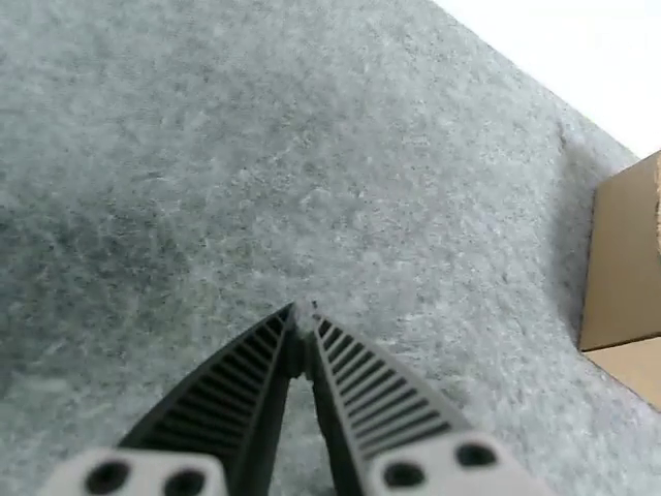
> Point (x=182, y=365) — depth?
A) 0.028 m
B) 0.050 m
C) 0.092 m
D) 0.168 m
D)
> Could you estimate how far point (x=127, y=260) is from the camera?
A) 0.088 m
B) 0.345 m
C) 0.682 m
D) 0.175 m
D)
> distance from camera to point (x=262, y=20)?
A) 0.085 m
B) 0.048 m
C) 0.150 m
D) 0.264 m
D)
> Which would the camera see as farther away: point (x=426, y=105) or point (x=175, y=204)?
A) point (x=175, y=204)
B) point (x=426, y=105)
B)
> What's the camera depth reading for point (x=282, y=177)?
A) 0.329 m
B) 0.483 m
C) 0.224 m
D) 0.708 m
C)
